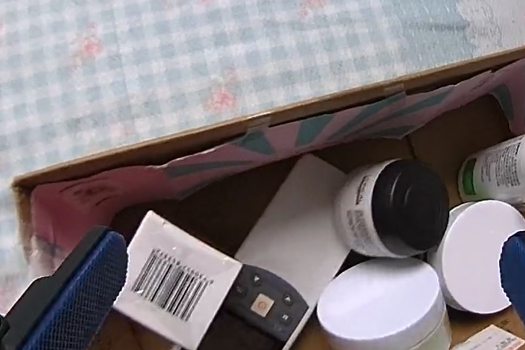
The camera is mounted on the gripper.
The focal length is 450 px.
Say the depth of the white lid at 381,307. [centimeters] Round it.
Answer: 21 cm.
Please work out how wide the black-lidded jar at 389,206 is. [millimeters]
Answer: 63 mm.
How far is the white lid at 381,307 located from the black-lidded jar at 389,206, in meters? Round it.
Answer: 0.05 m.
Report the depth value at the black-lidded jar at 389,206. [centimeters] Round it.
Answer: 22 cm.
